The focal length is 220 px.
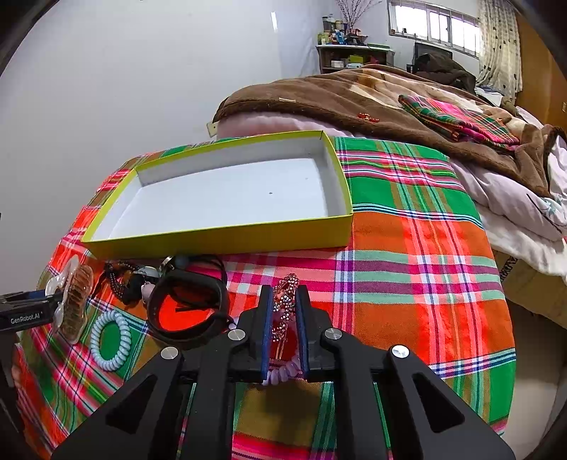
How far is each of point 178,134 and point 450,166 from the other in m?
1.148

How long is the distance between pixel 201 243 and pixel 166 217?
0.090 m

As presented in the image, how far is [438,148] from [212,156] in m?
0.398

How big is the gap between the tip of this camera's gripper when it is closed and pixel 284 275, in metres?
0.027

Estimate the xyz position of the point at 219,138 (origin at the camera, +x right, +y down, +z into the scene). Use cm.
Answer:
(-16.9, -26.9, 53.5)

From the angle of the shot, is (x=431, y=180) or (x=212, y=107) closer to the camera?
(x=431, y=180)

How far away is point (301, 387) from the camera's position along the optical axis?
0.336 feet

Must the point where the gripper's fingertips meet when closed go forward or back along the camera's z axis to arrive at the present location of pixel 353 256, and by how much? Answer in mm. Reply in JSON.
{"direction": "forward", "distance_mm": 26}

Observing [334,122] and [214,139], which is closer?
[334,122]

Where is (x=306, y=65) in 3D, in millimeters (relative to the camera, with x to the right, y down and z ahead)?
(223, -1589, 1540)

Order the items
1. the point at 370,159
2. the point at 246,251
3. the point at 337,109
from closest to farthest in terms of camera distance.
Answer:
the point at 246,251 < the point at 370,159 < the point at 337,109

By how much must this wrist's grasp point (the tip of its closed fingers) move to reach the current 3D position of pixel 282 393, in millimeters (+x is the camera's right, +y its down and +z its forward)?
(-1, 52, -28)

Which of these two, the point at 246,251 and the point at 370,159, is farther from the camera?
the point at 370,159

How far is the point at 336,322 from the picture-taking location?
0.405 feet

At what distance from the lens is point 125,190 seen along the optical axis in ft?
0.810

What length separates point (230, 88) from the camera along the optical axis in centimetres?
107.8

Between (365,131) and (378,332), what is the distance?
1.255ft

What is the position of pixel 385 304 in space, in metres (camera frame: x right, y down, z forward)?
(0.067, 0.043, 0.125)

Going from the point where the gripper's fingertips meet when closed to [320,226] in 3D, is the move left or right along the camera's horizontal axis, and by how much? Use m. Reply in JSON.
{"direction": "right", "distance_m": 0.025}

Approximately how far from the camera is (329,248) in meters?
0.162

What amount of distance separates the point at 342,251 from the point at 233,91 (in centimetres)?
135.8

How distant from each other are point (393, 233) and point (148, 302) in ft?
0.648

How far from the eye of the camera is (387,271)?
0.142 m

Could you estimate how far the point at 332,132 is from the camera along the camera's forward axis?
1.259 ft

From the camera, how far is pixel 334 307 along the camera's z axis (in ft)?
0.431

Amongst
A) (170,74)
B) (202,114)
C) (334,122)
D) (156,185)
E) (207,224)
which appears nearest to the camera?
(207,224)

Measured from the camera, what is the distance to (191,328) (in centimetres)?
11.7
